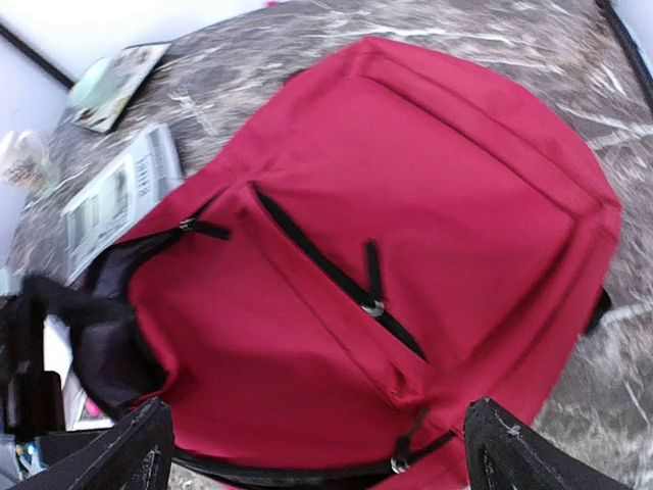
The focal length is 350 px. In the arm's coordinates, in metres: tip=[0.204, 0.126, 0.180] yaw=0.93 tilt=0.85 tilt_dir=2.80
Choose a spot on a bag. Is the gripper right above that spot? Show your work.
Bag: pixel (407, 205)
Spot straight below the gripper: (388, 390)
Gap right in the image ≈ 0.024 m
Gap up in the image ≈ 0.130 m
Image right, in the arm's axes = (cos(yaw), sin(yaw)) = (cos(0.93), sin(0.93)) = (0.598, 0.802)
Image up, in the arm's axes = (-sin(yaw), cos(yaw)) = (-0.802, 0.598)
Move = gap right × image right + gap up × image up = 0.024 × (0.598, 0.802) + 0.130 × (-0.802, 0.598) = (-0.090, 0.097) m
New position = tip + move = (0.204, 0.126) + (-0.090, 0.097) = (0.114, 0.223) m
Distance to move = √((-0.090)² + 0.097²) = 0.132 m
Lined up (within 0.02 m)? 0.132 ≥ 0.02, so no
